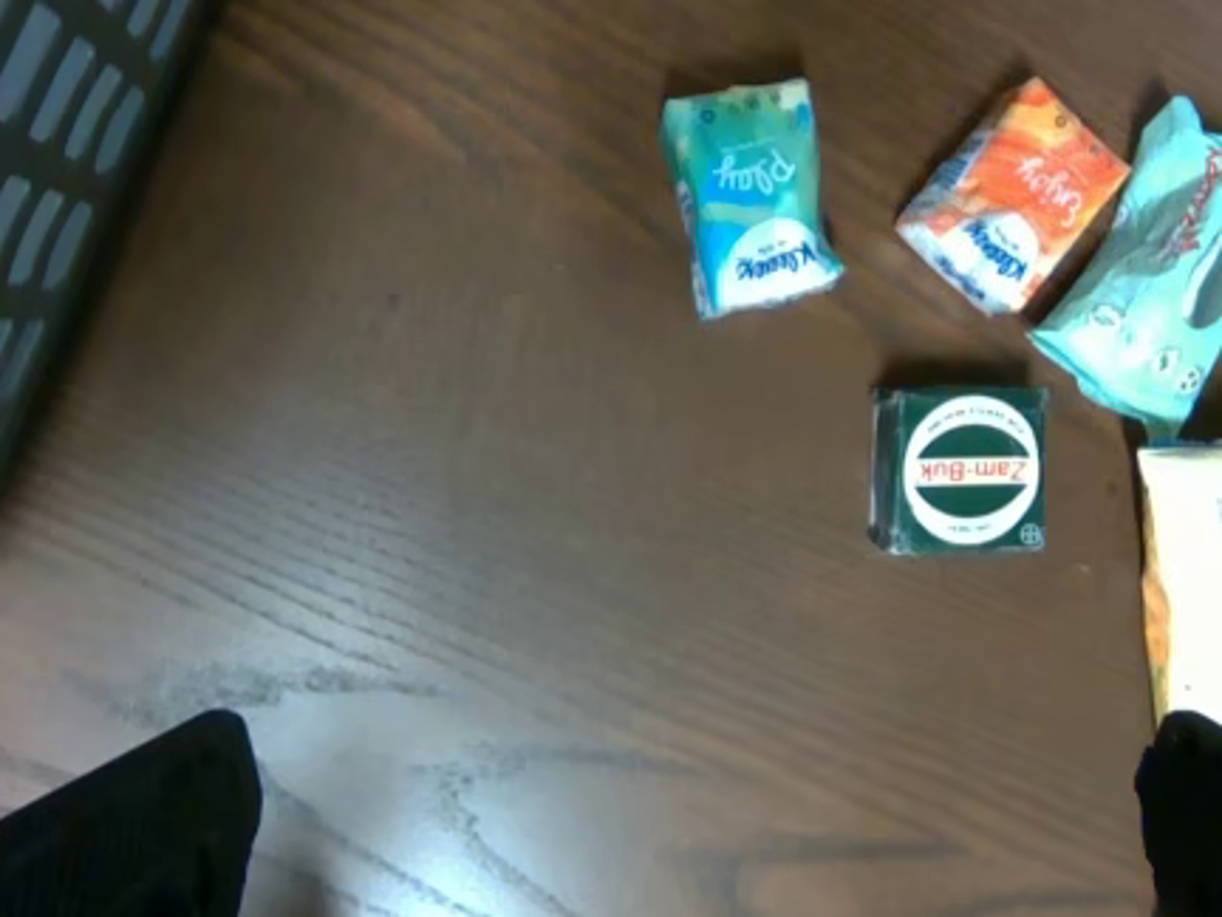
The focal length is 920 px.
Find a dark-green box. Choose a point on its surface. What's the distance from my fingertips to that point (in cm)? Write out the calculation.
Where the fingertips would meet: at (683, 768), depth ≈ 9.5 cm
Dark-green box: at (957, 437), depth ≈ 34.0 cm
Ahead = object depth − fingertip depth = 34.0 − 9.5 = 24.5 cm
Right of the fingertips ≈ 9.9 cm
Down from the fingertips ≈ -3.6 cm
Total distance = √(ahead² + right² + down²) = √(24.5² + 9.9² + (-3.6)²) = 26.7 cm
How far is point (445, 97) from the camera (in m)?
0.325
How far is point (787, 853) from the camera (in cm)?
36.6
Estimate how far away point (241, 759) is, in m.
0.097
